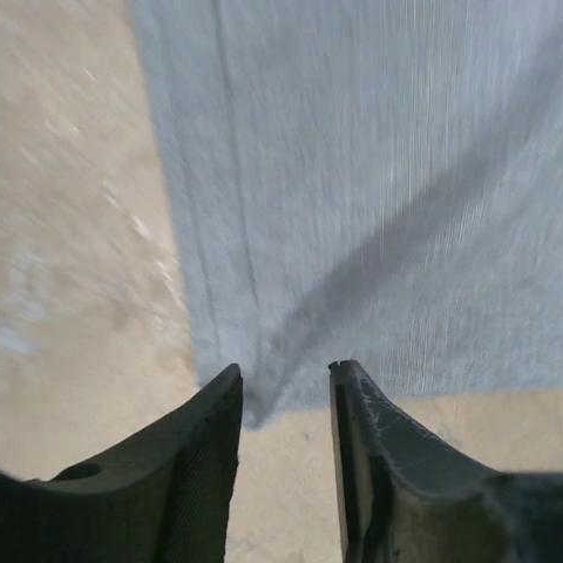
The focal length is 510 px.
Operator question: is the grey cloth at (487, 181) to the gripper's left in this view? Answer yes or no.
No.

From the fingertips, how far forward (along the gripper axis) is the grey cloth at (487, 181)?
8.9 centimetres.

